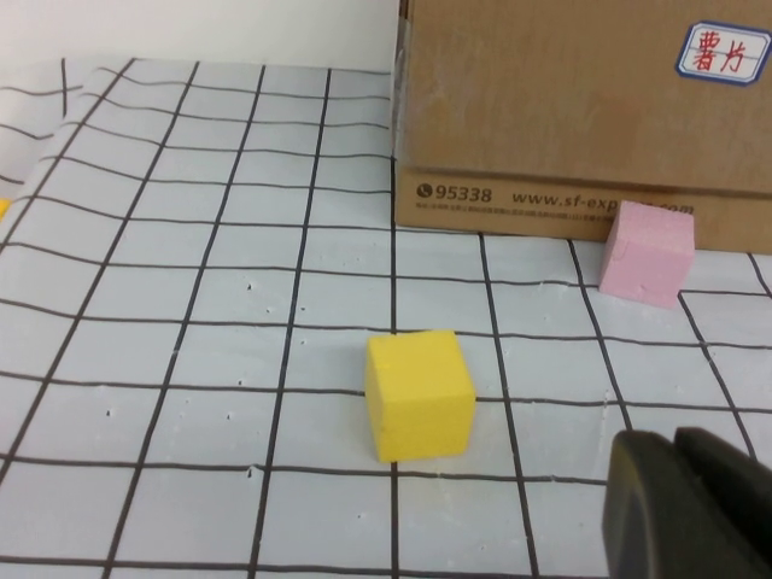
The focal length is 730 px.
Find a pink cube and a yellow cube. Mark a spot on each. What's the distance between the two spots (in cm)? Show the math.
Pink cube: at (648, 252), depth ≈ 36.3 cm
Yellow cube: at (419, 393), depth ≈ 27.9 cm
Offset across the image ≈ 13.2 cm
Depth offset = 36.3 − 27.9 = 8.4 cm
Straight-line distance = √(offset across the image² + depth offset²) = √(13.2² + 8.4²) = 15.6 cm
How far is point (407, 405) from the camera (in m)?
0.28
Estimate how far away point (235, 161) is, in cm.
48.0
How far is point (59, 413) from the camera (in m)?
0.31
